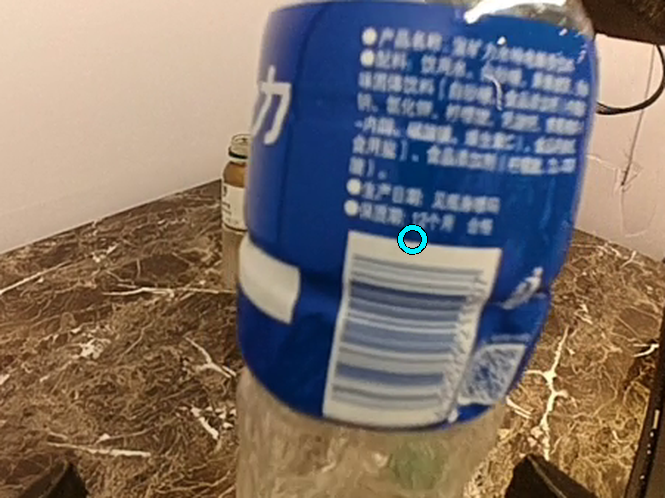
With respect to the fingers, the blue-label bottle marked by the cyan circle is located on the right.
